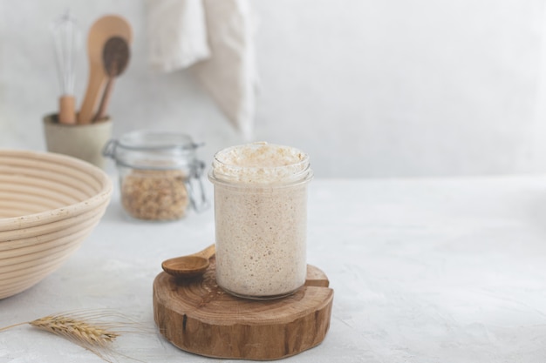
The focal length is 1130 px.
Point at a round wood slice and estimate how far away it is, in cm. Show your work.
Location: (241, 317)
Edge pixels: (153, 313), (328, 322)
Size in the image = sqrt((328 - 153)^2 + (322 - 313)^2) = 175 px
True size ≈ 16.3 cm
Distance from the camera = focal length * true size / size in the image = 1130 * 16.3 / 175 = 105.3 cm
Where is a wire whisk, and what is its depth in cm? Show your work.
Location: (66, 63)
Edge pixels: (65, 11), (67, 123)
Size in the image = sqrt((67 - 65)^2 + (123 - 11)^2) = 112 px
True size ≈ 15.6 cm
Distance from the camera = focal length * true size / size in the image = 1130 * 15.6 / 112 = 157.4 cm
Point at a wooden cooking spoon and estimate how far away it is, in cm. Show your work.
Location: (96, 60)
Edge pixels: (82, 123), (112, 15)
Size in the image = sqrt((112 - 82)^2 + (123 - 15)^2) = 112 px
True size ≈ 14.3 cm
Distance from the camera = focal length * true size / size in the image = 1130 * 14.3 / 112 = 144.3 cm
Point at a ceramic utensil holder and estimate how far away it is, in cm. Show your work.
Location: (78, 138)
Edge pixels: (44, 131), (105, 144)
Size in the image = sqrt((105 - 44)^2 + (144 - 131)^2) = 62 px
True size ≈ 7.8 cm
Distance from the camera = focal length * true size / size in the image = 1130 * 7.8 / 62 = 142.2 cm
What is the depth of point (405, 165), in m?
1.749
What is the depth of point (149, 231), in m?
1.324
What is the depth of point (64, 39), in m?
1.575
